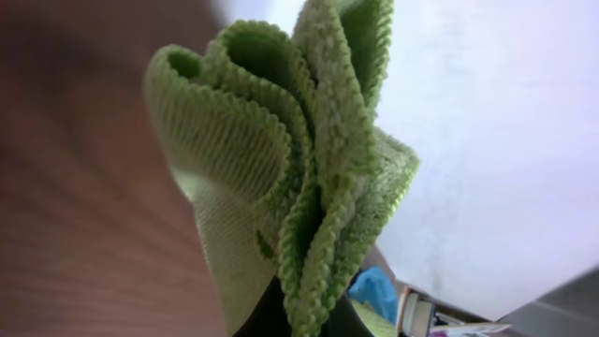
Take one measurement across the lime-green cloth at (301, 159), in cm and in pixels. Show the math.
Physical size ≈ 7.3 cm
Edges: (260, 23), (342, 293)
Size in the image = √((342 − 260)² + (293 − 23)²) = 282 px
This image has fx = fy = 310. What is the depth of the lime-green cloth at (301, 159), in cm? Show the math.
Depth = focal length × physical size ÷ size in the image = 310 × 7.3 ÷ 282 = 8.0 cm
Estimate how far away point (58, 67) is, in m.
0.144
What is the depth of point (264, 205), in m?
0.094
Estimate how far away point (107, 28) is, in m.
0.159
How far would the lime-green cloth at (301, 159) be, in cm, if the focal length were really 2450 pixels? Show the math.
Depth = focal length × physical size ÷ size in the image = 2450 × 7.3 ÷ 282 = 63.4 cm
